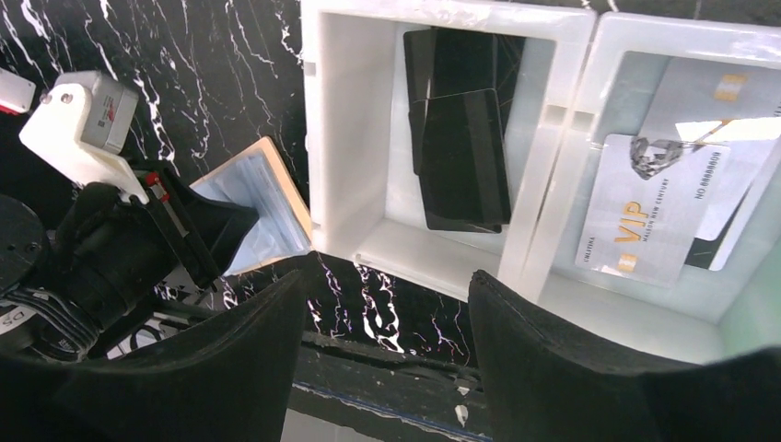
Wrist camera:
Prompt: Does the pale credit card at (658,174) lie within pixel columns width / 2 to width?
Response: Yes.

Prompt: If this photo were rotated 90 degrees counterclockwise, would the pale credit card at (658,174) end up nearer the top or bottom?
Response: Top.

